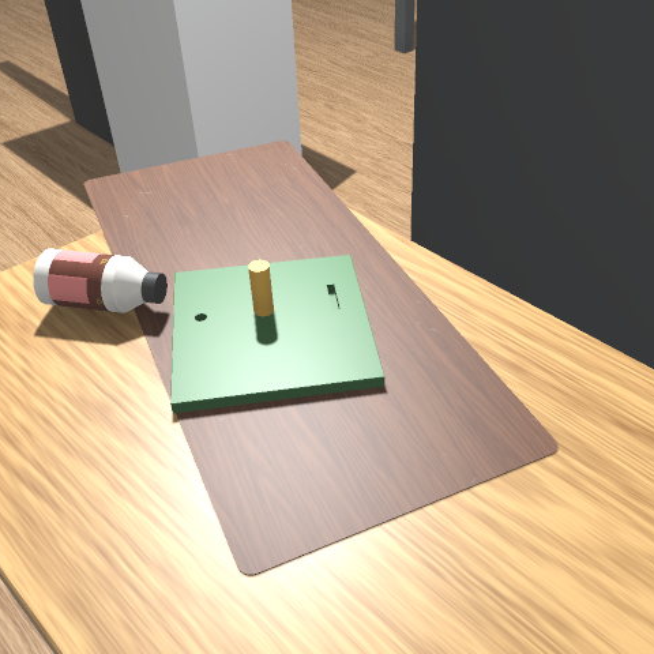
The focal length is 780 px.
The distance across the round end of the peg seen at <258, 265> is 19 millimetres.
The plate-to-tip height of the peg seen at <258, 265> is 52 millimetres.
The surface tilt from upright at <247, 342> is 90 deg.
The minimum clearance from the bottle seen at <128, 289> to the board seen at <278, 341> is 8 millimetres.
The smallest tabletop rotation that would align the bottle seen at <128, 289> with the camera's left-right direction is 13 deg.
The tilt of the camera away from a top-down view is 51 deg.
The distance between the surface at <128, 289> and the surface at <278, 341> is 153 millimetres.
